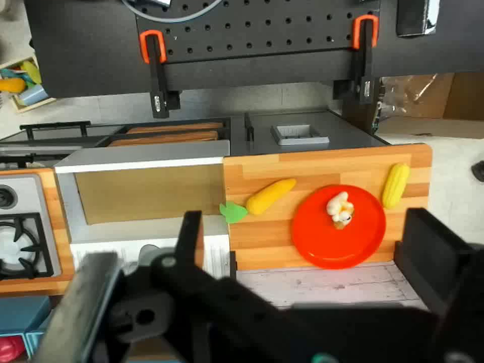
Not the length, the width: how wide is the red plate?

about 18.2 centimetres

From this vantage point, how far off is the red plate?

about 75.9 centimetres

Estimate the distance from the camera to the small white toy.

about 68.1 centimetres

